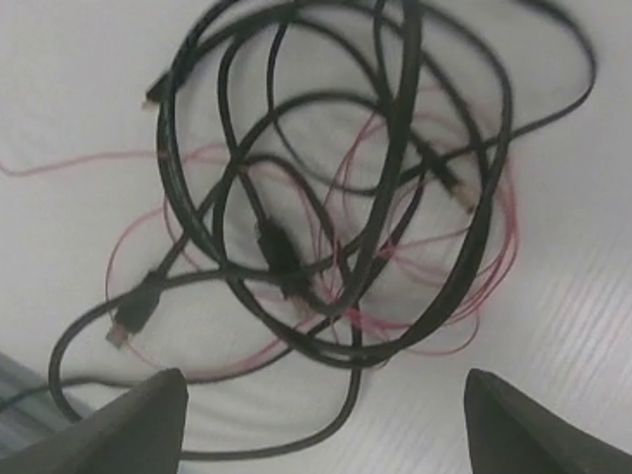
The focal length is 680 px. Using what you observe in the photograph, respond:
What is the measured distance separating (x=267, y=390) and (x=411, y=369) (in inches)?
3.08

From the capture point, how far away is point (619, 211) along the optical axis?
0.32 metres

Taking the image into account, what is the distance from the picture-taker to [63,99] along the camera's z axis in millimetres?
390

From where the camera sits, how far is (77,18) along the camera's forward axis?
0.39 metres

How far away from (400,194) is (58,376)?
0.22m

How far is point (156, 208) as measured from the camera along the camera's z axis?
1.228 ft

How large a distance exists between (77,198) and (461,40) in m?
0.22

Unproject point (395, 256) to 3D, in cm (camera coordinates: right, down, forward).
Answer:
(4.0, 1.0, 34.0)

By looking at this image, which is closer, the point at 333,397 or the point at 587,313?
the point at 587,313

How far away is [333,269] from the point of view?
13.56 inches

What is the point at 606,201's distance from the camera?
12.49 inches

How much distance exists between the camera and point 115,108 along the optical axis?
1.253ft

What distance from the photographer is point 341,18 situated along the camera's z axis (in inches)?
13.86

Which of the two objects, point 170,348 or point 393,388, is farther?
point 170,348

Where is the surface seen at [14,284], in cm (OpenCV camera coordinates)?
(-17.7, 2.8, 39.7)

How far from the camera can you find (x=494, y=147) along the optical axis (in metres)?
0.33

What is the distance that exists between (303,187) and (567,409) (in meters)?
0.17

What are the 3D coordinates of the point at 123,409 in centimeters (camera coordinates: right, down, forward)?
(-3.4, 3.0, 11.6)

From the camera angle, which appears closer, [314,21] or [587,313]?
[587,313]

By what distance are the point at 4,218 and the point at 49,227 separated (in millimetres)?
31

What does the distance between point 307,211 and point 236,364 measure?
9.0 cm
